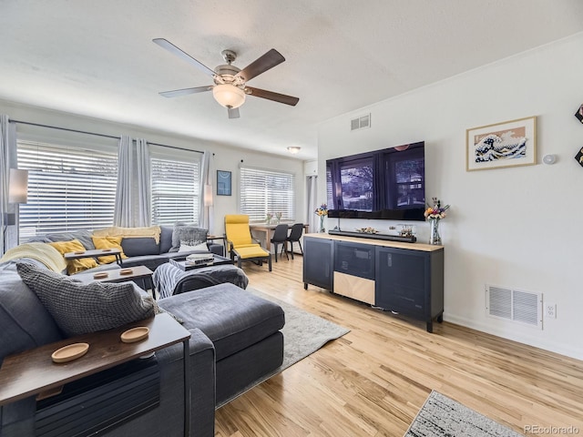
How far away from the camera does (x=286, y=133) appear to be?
4.60 m

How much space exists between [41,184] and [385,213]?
4714 millimetres

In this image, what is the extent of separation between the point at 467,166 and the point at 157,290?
3851 mm

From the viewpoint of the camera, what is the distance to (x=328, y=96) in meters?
3.04

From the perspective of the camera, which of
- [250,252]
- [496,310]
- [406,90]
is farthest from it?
[250,252]

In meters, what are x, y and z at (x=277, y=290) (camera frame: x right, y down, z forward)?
(-0.21, 1.06, 3.68)

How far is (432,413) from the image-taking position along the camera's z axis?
150cm

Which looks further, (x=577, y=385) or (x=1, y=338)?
(x=577, y=385)

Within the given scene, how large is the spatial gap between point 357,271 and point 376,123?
1.94m

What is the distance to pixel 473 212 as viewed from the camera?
8.40 ft

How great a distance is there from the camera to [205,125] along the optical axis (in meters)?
4.12

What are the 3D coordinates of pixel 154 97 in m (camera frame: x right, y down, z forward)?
(-1.69, -1.49, 3.12)

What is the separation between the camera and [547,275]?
2170 millimetres

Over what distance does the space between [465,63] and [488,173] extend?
41.8 inches

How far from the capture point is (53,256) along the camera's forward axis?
283 cm

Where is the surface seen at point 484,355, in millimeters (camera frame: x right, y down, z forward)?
(1593, 1133, 2086)

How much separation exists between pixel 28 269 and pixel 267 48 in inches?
85.5

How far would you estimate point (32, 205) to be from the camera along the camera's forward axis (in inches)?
137

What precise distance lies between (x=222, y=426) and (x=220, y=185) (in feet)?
15.0

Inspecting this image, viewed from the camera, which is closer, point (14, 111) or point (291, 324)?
point (291, 324)

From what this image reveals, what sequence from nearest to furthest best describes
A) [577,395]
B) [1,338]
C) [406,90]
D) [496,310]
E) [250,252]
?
[1,338] → [577,395] → [496,310] → [406,90] → [250,252]

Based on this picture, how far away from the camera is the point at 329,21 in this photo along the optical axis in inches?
72.0

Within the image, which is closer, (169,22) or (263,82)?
(169,22)
